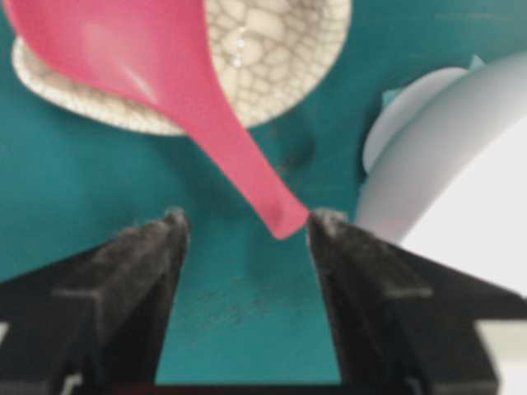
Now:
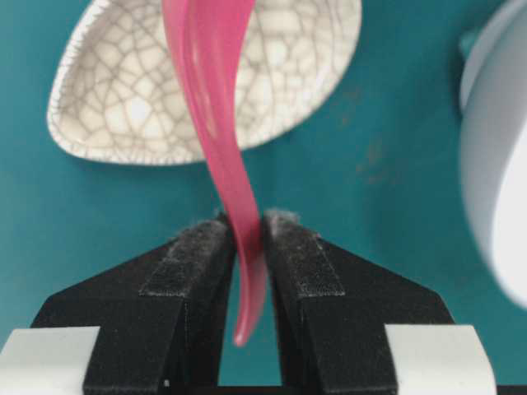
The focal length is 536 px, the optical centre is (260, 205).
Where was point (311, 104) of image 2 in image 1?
[271, 113]
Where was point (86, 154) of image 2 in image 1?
[42, 91]
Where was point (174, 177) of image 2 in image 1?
[100, 138]
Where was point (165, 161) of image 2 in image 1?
[120, 123]
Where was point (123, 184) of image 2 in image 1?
[46, 130]
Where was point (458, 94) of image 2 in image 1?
[364, 138]
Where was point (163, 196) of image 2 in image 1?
[82, 154]
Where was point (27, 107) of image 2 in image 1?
out of view
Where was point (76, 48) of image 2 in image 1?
out of view
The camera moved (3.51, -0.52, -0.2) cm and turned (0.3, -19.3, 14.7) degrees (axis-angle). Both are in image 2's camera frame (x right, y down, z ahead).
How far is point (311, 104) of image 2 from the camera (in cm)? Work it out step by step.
Match in image 1: (271, 113)
Lens distortion: small
Corrected for the turn = (271, 113) rotated by (-0.3, 19.3, -14.7) degrees = (432, 87)
Parallax in x = 432 - 311 = 121 px
Pixels from centre = 432 - 260 = 172 px
Depth = (focal length · move right - pixels from centre · move ahead) / parallax = (536 · 3.51 - 172 · (-0.2)) / 121 = (1881.36 - (-34.4)) / 121 = 1915.76 / 121 = 15.8 cm
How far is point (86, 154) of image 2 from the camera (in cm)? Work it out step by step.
Match in image 1: (42, 91)
Lens distortion: small
Corrected for the turn = (42, 91) rotated by (-0.3, 19.3, -14.7) degrees = (213, 135)
Parallax in x = 213 - 86 = 127 px
Pixels from centre = 213 - 260 = -47 px
Depth = (focal length · move right - pixels from centre · move ahead) / parallax = (536 · 3.51 - (-47) · (-0.2)) / 127 = (1881.36 - 9.4) / 127 = 1871.96 / 127 = 14.7 cm
